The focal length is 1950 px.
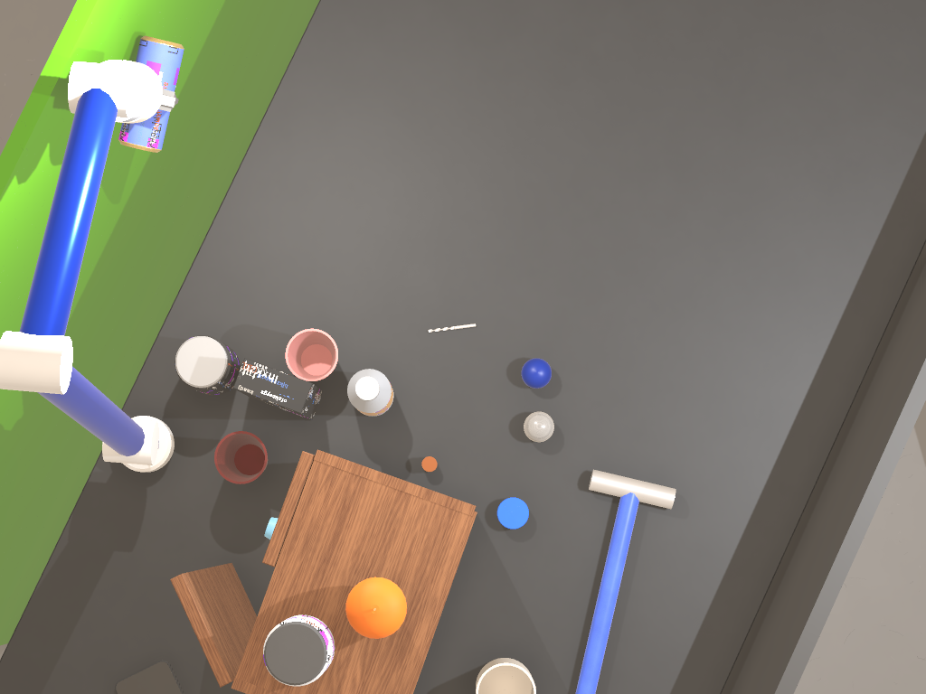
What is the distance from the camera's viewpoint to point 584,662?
251.7 centimetres

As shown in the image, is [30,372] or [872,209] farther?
[872,209]

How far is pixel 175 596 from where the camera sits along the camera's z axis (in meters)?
2.54

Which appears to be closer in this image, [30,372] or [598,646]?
[30,372]

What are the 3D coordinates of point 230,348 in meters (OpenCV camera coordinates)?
(-0.302, 0.002, 2.531)

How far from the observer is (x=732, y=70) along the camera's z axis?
260.3cm

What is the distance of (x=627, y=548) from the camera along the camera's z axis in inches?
99.57

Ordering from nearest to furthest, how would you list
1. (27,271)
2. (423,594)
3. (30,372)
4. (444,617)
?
(30,372)
(423,594)
(27,271)
(444,617)

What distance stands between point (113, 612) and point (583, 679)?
24.27 inches

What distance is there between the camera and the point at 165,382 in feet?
8.42

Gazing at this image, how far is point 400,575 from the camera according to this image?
6.863ft

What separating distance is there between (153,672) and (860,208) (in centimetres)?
110.9

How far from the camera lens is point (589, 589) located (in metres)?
2.54

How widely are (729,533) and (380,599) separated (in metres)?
0.68

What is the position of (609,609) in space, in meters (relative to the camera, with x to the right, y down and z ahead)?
(0.188, 0.339, 2.518)

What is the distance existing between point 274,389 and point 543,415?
1.204ft

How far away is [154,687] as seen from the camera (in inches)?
99.46
